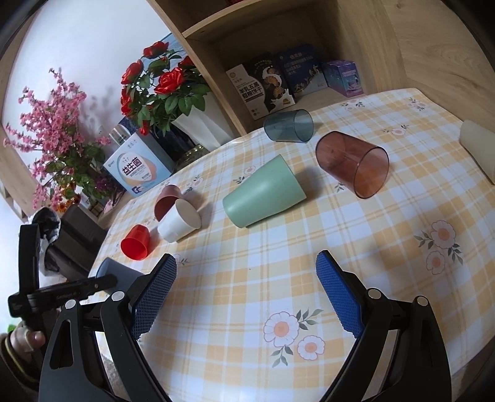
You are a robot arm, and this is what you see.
**Panning a tight window horizontally from the white cup at pixel (182, 219) toward the green cup at pixel (272, 189): is that a pan to the right or left?
A: left
B: right**
B: right

**With a depth crop keeping only points closer than some threshold, which of the white cup at pixel (182, 219) or the brown cup at pixel (356, 162) could be kept while the other is removed?
A: the white cup
B: the brown cup**
B: the brown cup

**Scanning the image left to right, which of the white cup at pixel (182, 219) or the brown cup at pixel (356, 162) would the arm reach last?
A: the brown cup
B: the white cup**
A: the brown cup

**A curtain drawn across the picture starting from the right side would cover which first, the green cup at pixel (272, 189) or the brown cup at pixel (356, 162)?
A: the brown cup
B: the green cup**
A: the brown cup

**Is the claim 'the white cup at pixel (182, 219) is nearer the camera than the brown cup at pixel (356, 162)' false?
A: yes
B: no**
A: yes

